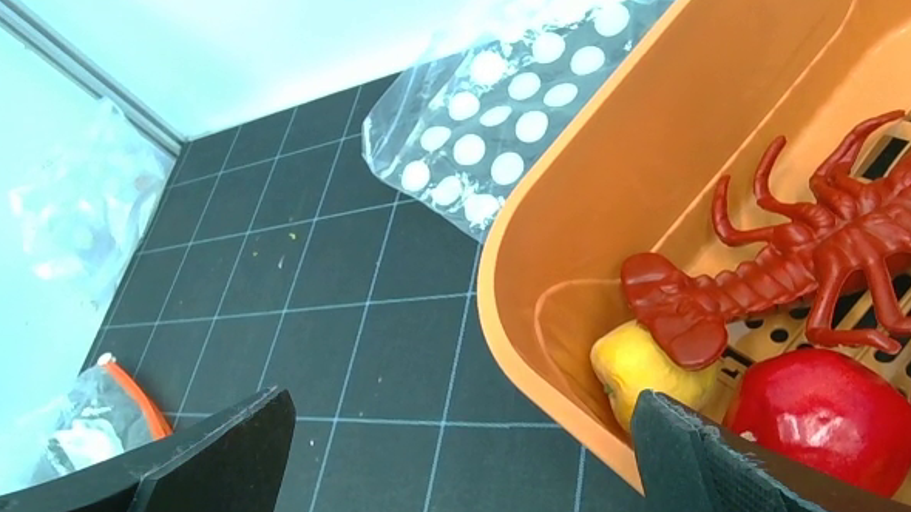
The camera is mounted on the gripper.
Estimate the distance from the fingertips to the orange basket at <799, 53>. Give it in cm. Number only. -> 32.4
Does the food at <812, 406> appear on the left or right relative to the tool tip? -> right
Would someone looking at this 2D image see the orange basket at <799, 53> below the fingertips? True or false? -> false
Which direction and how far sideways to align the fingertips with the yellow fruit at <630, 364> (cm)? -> 8.3 right
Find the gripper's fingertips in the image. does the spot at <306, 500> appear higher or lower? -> lower
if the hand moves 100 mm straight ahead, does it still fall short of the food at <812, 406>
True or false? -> false
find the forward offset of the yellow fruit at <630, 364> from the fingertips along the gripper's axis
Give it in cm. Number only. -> 10.3
